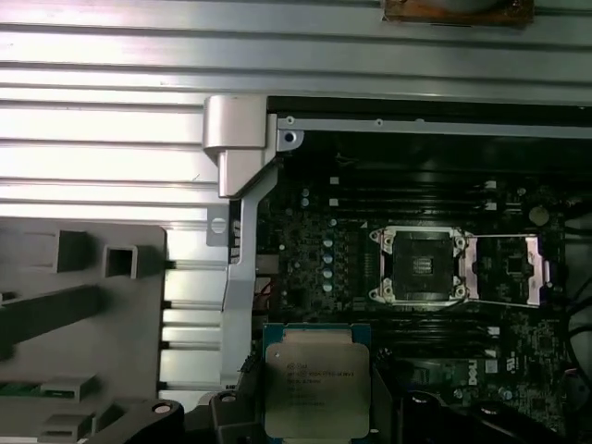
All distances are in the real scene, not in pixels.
| d(the spot at [395, 147], the spot at [366, 177]) | 9.7cm |
| estimated 3D distance, the spot at [460, 194] to the spot at [474, 213] | 2.2cm |
| the spot at [449, 125] depth from viewpoint | 20.5cm |
| closer: the spot at [243, 270] or the spot at [474, 213] | the spot at [243, 270] |
| the spot at [460, 194] z-depth | 35.4cm |
| the spot at [395, 147] observed depth | 25.7cm |
| camera range to the spot at [487, 90] | 38.0cm |
| depth of the spot at [366, 177] | 35.3cm |
